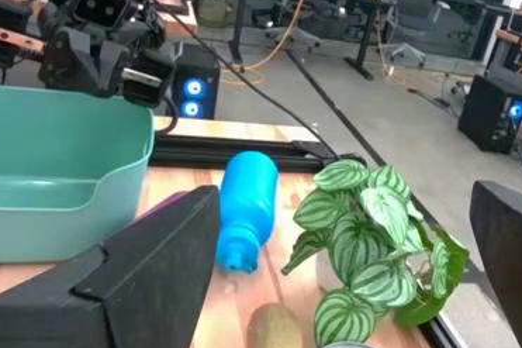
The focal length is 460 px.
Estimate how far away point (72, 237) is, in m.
0.43
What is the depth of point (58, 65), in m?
0.43
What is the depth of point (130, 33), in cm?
48.3
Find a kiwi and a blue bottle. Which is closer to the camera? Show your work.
Kiwi: pixel (273, 331), depth: about 38.6 cm
Blue bottle: pixel (251, 174), depth: about 56.7 cm
Depths: 38.6 < 56.7
Closer: kiwi
